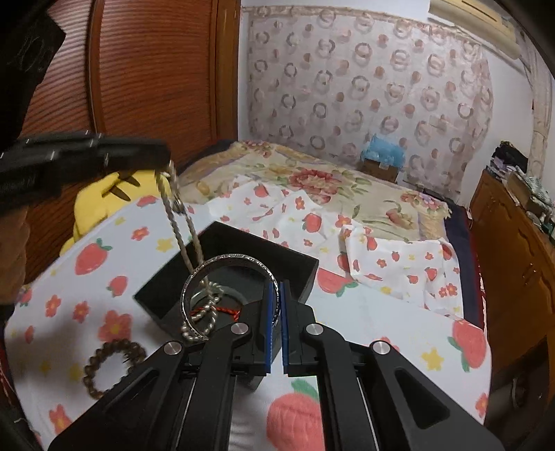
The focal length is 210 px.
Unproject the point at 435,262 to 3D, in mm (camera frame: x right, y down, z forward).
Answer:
(558, 99, 593)

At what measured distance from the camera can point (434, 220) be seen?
864mm

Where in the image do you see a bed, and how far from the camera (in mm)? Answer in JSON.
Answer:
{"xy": [312, 180], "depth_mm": 1072}

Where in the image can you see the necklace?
[192,229]

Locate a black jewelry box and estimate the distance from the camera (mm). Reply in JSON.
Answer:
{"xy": [295, 264], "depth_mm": 210}

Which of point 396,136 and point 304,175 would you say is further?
point 396,136

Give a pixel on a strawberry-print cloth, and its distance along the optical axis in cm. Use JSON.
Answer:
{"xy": [399, 330], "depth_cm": 19.5}

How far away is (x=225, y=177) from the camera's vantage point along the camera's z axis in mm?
972

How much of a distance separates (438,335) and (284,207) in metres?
0.661

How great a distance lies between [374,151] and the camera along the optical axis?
1618 millimetres

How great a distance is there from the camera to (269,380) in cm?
16.1

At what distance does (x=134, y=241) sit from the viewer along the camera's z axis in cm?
29.2

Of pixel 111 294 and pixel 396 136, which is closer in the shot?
pixel 111 294

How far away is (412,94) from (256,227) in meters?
1.730

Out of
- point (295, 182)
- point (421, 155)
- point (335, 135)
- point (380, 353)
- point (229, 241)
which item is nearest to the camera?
point (380, 353)

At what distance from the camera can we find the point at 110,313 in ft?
0.633

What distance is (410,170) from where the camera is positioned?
1588 millimetres

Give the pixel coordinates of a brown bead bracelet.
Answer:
(111, 364)

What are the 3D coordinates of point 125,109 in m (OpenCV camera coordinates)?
(-0.631, -0.519, 0.610)

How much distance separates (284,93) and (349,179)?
4.117 feet

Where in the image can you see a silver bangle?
(229,258)

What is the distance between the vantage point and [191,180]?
0.898 metres

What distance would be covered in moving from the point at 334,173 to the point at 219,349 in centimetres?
118.8
